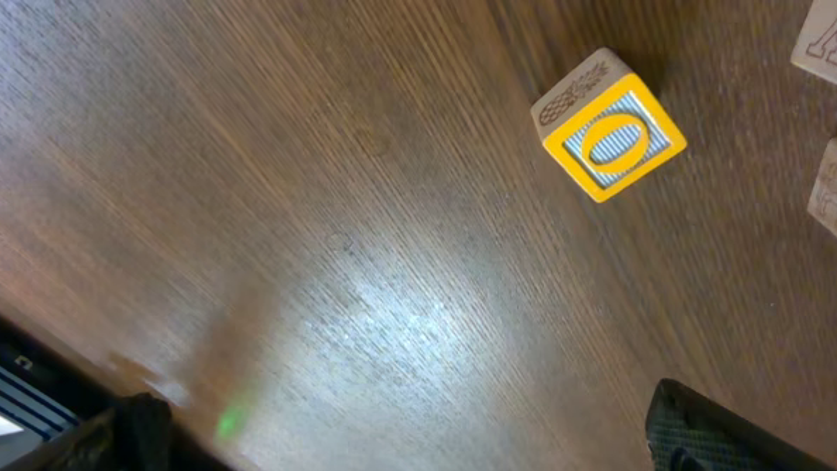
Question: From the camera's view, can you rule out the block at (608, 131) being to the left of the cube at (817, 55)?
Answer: no

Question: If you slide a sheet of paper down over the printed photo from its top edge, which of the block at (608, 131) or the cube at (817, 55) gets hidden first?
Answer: the cube

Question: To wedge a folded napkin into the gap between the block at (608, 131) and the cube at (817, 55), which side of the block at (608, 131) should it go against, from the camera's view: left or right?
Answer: right

